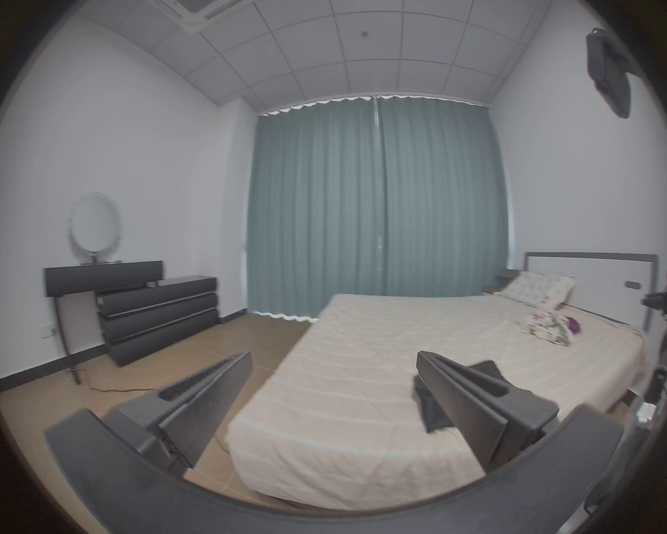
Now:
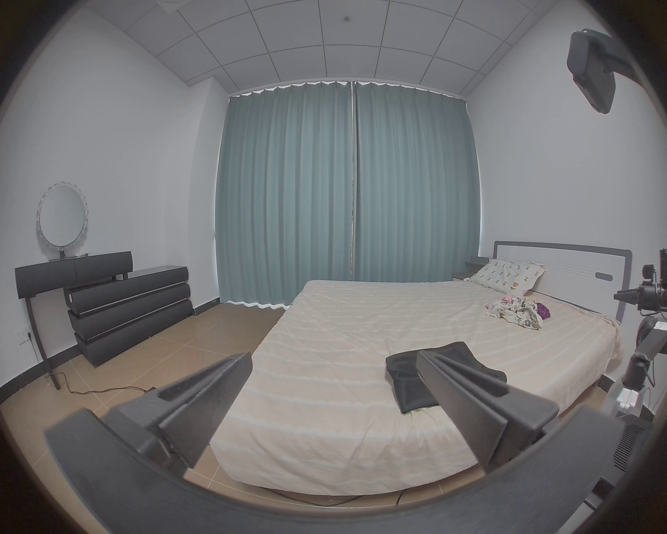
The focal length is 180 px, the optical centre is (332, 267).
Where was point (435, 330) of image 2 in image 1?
[464, 348]
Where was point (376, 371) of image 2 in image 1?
[403, 389]
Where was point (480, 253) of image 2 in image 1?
[511, 266]
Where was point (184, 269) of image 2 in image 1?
[214, 280]
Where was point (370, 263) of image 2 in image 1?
[399, 277]
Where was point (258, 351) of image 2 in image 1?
[284, 364]
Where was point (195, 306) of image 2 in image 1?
[222, 315]
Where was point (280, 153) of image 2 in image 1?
[308, 169]
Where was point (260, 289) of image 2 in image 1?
[287, 302]
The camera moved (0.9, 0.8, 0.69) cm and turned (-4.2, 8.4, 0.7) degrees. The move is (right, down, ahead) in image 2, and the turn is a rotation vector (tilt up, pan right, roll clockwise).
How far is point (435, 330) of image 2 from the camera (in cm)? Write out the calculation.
In image 1: (464, 348)
Lens distortion: too large to triangulate
Depth ~ 69.3 cm
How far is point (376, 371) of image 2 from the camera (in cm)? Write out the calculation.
In image 1: (403, 389)
Lens distortion: too large to triangulate
Depth ~ 46.6 cm
